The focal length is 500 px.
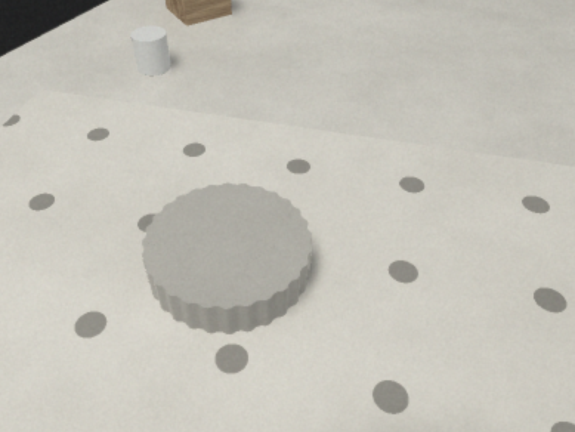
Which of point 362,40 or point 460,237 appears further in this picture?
point 362,40

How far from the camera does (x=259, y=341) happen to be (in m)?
0.163

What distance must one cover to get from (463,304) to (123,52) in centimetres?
24.3

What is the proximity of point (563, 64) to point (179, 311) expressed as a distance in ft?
0.871

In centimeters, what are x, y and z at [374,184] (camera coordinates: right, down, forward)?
(3.8, -1.4, 22.1)

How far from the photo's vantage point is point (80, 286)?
176 mm

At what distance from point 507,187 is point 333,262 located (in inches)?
3.51

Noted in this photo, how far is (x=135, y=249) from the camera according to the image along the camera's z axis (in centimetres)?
19.0

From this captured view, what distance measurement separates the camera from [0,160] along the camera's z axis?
0.227 meters

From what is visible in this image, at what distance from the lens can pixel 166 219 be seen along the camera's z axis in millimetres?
181

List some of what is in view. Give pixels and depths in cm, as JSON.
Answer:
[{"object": "cap", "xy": [228, 258], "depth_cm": 16.9}]

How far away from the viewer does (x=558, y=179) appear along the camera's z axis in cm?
22.5

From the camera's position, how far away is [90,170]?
0.223 meters

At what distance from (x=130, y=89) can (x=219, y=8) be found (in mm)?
101

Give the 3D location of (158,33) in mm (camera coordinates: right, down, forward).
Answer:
(-71, -101, 277)

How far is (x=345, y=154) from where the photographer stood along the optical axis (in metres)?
0.235
